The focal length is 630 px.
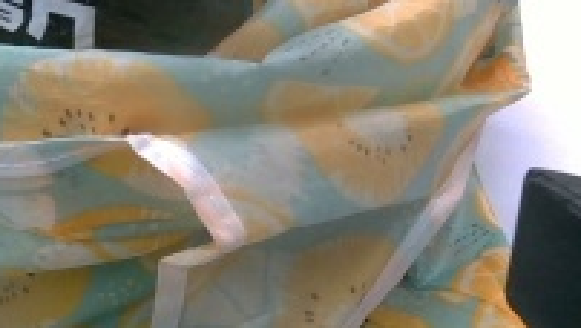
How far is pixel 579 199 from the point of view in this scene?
0.092 m

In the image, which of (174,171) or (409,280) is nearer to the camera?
(174,171)

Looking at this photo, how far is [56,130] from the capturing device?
127 mm

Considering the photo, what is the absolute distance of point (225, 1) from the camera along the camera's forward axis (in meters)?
0.150

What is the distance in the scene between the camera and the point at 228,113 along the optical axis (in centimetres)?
13.3

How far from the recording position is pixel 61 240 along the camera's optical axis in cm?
13.9

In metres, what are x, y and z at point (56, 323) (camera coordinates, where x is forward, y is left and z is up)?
(0.166, 0.065, -0.044)

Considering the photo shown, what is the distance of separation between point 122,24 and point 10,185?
45mm

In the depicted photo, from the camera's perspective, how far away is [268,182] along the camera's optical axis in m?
0.133

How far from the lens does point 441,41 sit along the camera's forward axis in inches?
6.08

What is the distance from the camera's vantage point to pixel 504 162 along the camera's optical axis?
10.77 inches

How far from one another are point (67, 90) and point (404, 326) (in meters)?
0.124

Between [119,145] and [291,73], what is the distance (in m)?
0.040

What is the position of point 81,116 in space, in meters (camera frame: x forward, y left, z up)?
(0.125, 0.043, 0.010)

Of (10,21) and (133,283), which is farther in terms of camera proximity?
(133,283)

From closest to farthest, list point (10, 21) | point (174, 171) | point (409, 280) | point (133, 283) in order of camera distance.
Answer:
point (174, 171) < point (10, 21) < point (133, 283) < point (409, 280)

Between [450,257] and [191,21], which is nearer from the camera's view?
[191,21]

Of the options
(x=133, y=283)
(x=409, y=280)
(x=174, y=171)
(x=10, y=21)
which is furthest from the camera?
(x=409, y=280)

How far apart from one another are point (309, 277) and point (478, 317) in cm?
6.0

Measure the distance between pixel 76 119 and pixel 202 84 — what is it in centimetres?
2.7

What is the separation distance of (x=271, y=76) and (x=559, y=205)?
6.2 centimetres

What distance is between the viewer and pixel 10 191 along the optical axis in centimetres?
12.9

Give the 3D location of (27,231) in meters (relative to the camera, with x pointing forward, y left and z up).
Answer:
(0.137, 0.061, -0.016)
